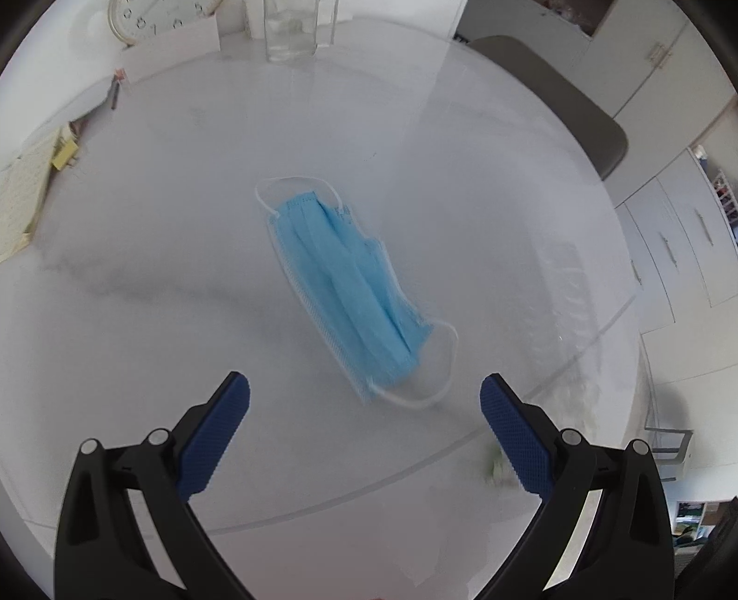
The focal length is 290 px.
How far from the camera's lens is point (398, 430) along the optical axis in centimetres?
18.5

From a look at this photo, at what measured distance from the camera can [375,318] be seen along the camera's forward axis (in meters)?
0.19

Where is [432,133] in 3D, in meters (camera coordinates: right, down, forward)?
(0.073, -0.190, 0.283)

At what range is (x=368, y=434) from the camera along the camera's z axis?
181 millimetres

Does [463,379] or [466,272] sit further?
[466,272]

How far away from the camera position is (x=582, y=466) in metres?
0.05

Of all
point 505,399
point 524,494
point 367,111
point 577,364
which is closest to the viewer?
point 505,399

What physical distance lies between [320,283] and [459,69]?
1.552ft

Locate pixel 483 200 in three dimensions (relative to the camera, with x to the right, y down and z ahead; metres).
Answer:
(0.116, -0.101, 0.263)

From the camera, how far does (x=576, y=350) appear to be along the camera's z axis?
0.23 metres

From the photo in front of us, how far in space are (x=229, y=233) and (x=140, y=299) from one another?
0.312ft

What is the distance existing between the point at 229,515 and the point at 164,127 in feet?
1.33

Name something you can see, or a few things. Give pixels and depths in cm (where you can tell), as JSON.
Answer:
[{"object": "round clock", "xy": [155, 15]}, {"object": "blue face mask", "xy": [344, 286], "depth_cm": 19.7}, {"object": "table", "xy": [136, 347], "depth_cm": 16.8}, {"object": "clear glass", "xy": [295, 30]}]

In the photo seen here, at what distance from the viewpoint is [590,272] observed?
26.7cm

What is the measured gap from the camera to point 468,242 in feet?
0.80

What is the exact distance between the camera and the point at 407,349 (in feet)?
0.62

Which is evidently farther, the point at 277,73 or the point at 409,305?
the point at 277,73

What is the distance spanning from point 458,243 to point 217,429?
0.741 ft
